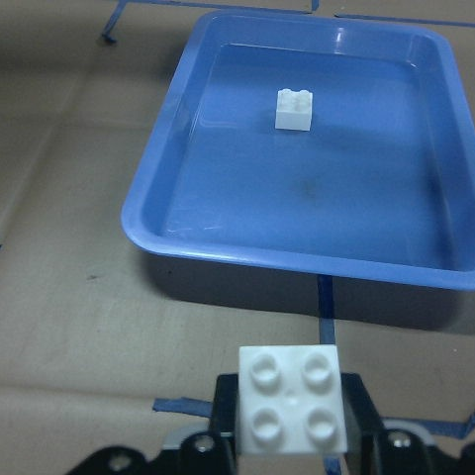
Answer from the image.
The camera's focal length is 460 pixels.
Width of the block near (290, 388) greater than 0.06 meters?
No.
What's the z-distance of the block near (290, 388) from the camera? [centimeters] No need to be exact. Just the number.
14
